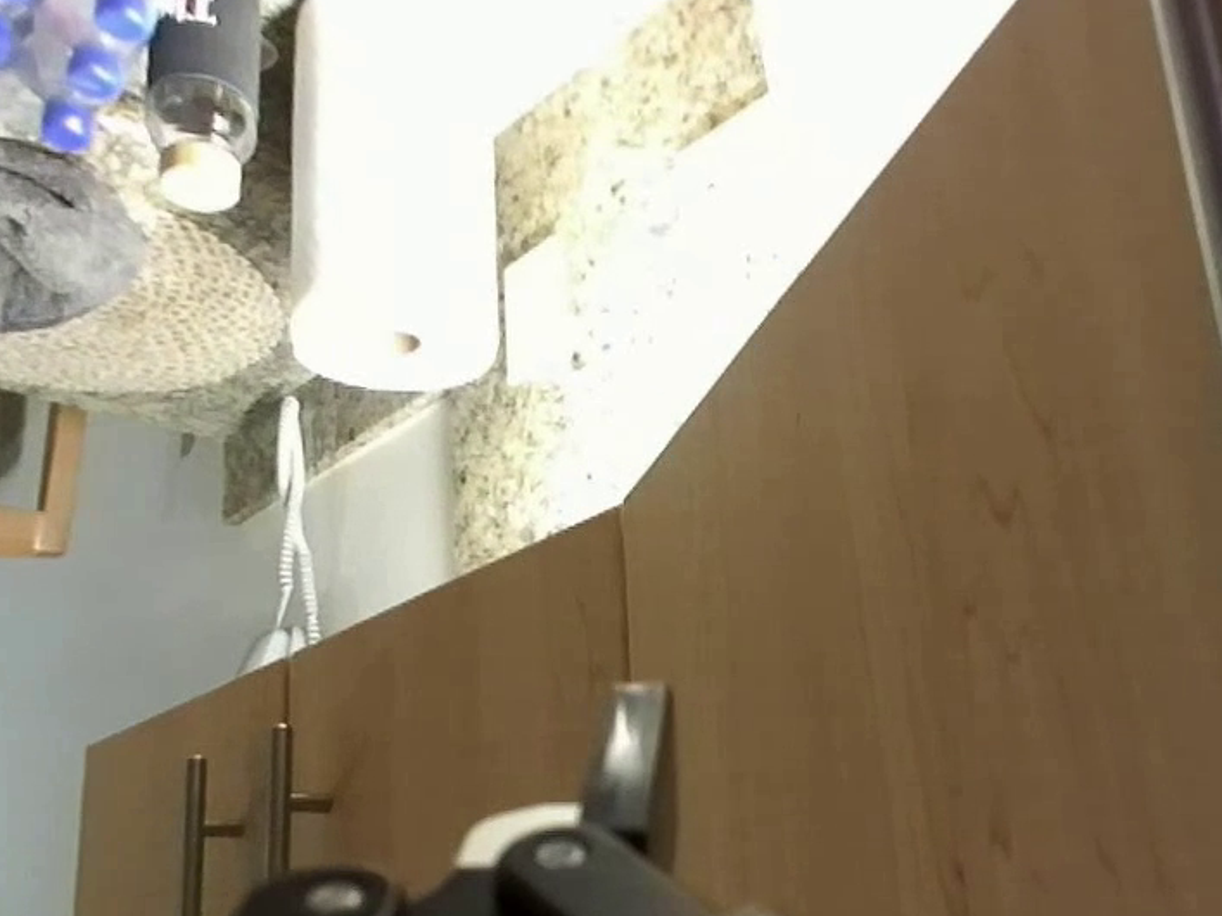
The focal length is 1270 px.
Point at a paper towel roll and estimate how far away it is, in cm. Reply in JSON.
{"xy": [393, 151], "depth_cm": 97.4}
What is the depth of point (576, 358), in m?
1.062
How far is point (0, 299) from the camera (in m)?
1.055
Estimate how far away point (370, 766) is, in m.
0.619
